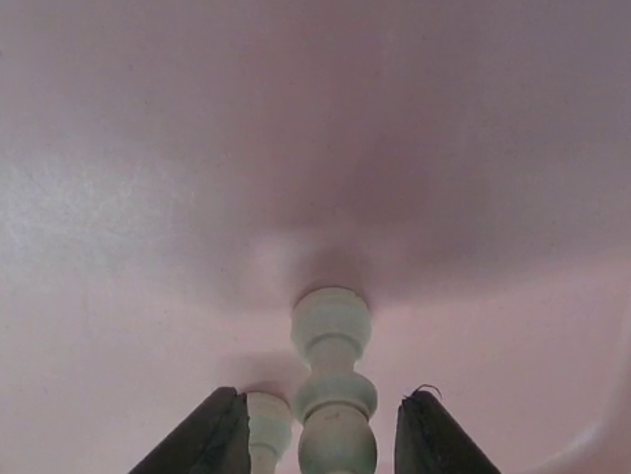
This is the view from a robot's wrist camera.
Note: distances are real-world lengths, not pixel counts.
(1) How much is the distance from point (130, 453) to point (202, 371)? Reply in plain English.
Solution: Looks like 35 mm.
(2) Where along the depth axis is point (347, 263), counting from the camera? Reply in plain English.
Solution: Looks like 107 mm.
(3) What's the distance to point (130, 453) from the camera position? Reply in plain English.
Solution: Point (130, 453) sits about 136 mm away.
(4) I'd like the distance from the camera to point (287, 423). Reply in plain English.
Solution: Around 125 mm.
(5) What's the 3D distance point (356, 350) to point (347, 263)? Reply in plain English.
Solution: Roughly 17 mm in a straight line.
